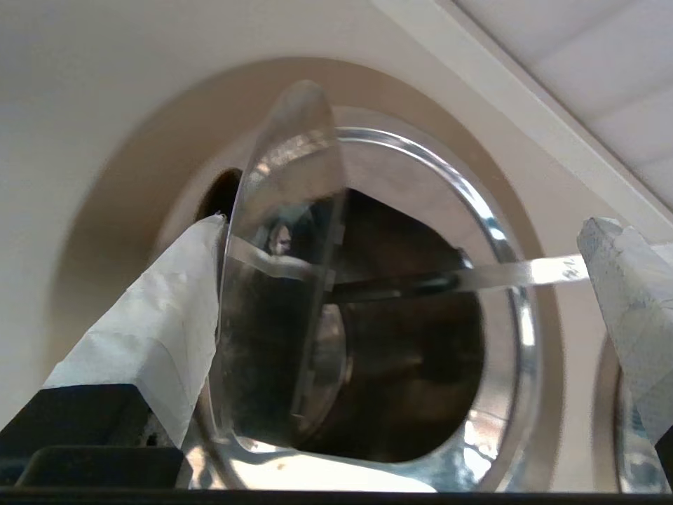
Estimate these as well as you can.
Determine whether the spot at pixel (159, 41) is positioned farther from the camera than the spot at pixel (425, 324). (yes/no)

No.

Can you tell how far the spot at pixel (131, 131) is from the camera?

0.205 m.

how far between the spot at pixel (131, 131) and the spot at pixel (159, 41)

0.049 m.

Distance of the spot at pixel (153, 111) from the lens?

0.212 m.

